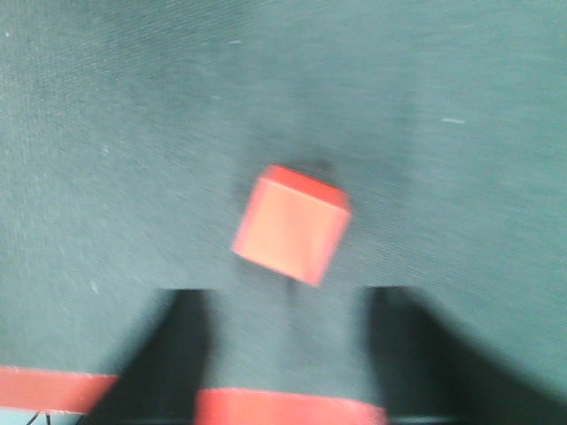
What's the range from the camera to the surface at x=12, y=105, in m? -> Close to 0.208 m.
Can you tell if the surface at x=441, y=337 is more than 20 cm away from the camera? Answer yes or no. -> No
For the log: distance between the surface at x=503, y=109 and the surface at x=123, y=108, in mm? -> 169 mm
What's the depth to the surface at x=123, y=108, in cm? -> The depth is 20.4 cm.
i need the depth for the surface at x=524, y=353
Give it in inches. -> 8.6 in.
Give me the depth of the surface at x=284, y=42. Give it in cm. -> 19.0 cm.
